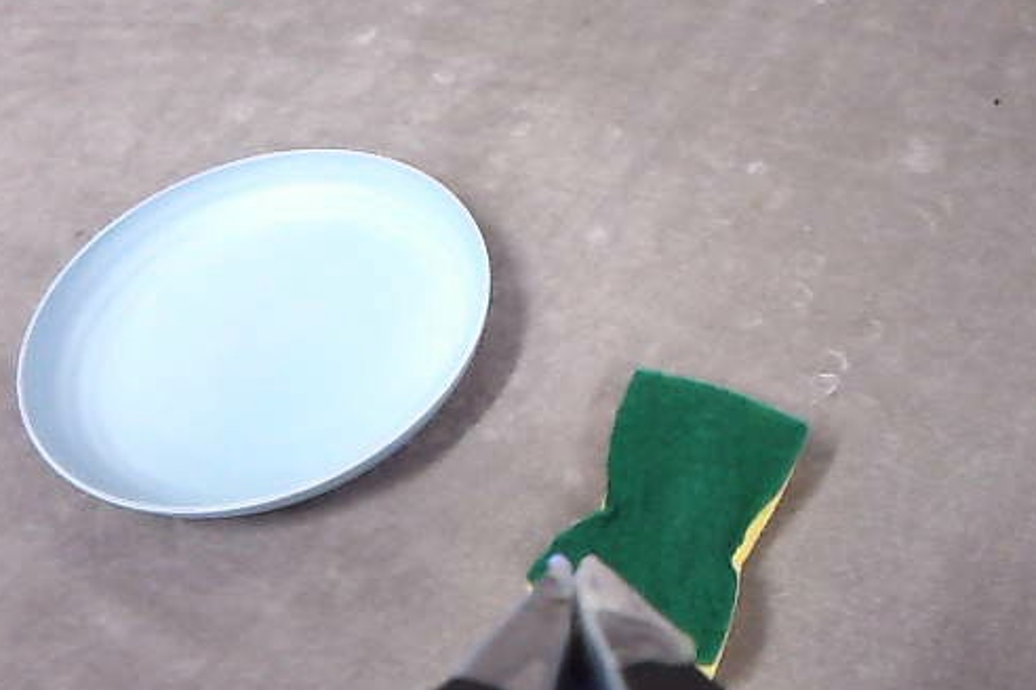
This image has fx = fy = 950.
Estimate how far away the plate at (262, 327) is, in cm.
37.9
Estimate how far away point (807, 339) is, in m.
0.39
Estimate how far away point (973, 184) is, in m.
0.43
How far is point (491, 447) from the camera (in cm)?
37.9
